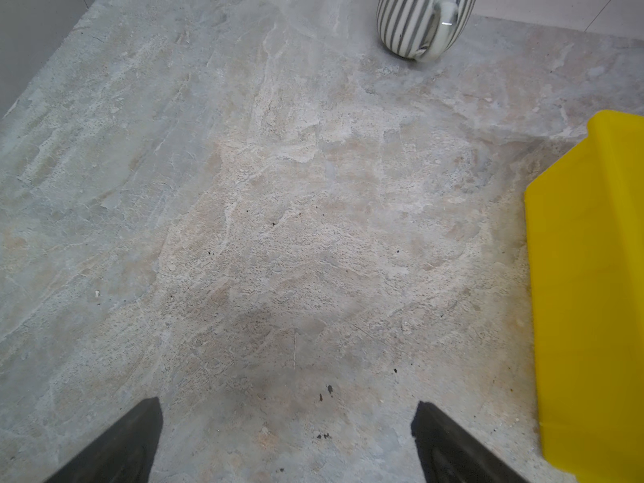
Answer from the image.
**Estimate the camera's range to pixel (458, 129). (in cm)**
31.0 cm.

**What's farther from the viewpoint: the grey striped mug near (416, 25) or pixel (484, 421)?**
The grey striped mug near (416, 25).

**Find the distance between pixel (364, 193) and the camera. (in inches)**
10.1 in.

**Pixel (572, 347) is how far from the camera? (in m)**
0.188 m.

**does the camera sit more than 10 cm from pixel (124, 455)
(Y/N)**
N.

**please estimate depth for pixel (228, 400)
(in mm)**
171 mm.

